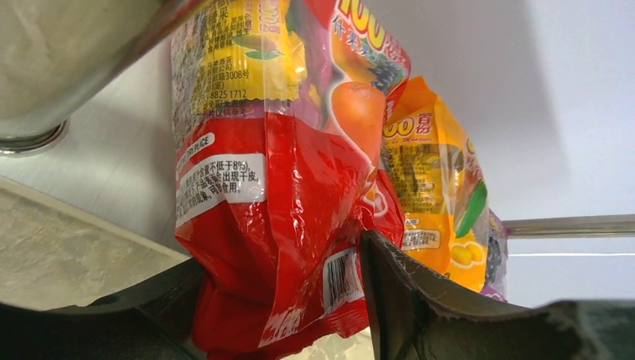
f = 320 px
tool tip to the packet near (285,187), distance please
I estimate 6.6 centimeters.
